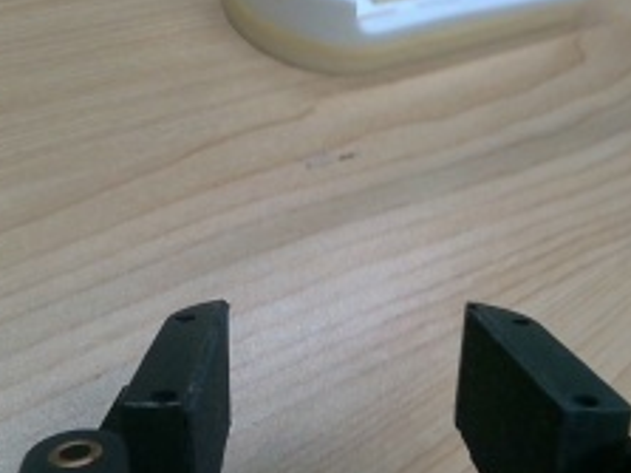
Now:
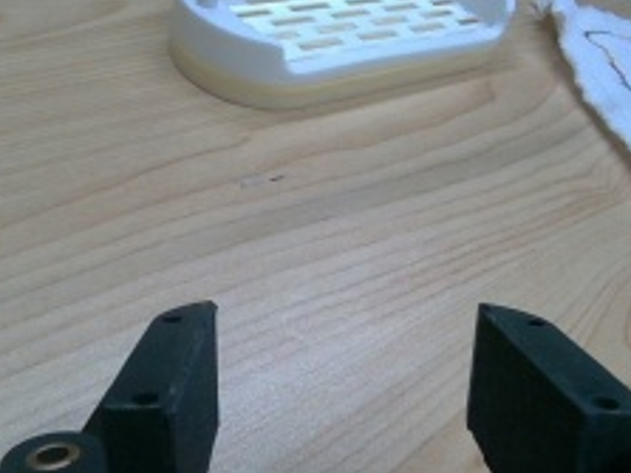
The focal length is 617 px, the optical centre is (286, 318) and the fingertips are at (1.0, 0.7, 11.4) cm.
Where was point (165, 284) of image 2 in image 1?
[227, 285]
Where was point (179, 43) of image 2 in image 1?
out of view
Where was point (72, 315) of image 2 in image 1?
[124, 322]
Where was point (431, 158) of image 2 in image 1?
[516, 132]
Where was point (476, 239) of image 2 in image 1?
[570, 229]
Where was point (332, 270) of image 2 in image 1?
[411, 267]
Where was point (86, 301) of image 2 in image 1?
[140, 305]
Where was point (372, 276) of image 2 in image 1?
[456, 274]
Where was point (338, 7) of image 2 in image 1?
out of view
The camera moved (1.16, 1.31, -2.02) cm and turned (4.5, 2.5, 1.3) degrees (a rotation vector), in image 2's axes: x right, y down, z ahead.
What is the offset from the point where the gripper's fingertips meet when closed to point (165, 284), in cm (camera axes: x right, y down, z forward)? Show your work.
In image 1: (227, 285)
Lens distortion: small
Corrected for the turn = (227, 285) rotated by (-4.5, -2.5, -1.3) degrees = (200, 335)
Parallax in y = 335 - 284 = 51 px
Pixels from centre = 335 - 318 = 17 px
Depth = (focal length · move down - pixels from centre · move ahead) / parallax = (617 · 1.31 - 17 · (-2.02)) / 51 = (808.27 - (-34.34)) / 51 = 842.61 / 51 = 16.5 cm
Right of the camera = (x - centre x) · depth / focal length = (165 - 286) · 16.5 / 617 = -3.2 cm
Down from the camera = (y - centre y) · depth / focal length = (284 - 318) · 16.5 / 617 = -0.9 cm
Offset = (right, down, depth) - fingertips = (-3.2, -0.9, 16.5) - (1.0, 0.7, 11.4) = (-4.2, -1.6, 5.1) cm
Between the fingers? no
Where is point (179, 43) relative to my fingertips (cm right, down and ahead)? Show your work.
In image 1: out of view, so can't triangulate
Depth by eye ≈ 22.1 cm
Right of the camera = (x - centre x) · depth / focal length = (179 - 286) · 22.1 / 617 = -3.8 cm
Down from the camera = (y - centre y) · depth / focal length = (43 - 318) · 22.1 / 617 = -9.9 cm
Offset = (right, down, depth) - fingertips = (-3.8, -9.9, 22.1) - (1.0, 0.7, 11.4) = (-4.8, -10.6, 10.7) cm
Between the fingers? no
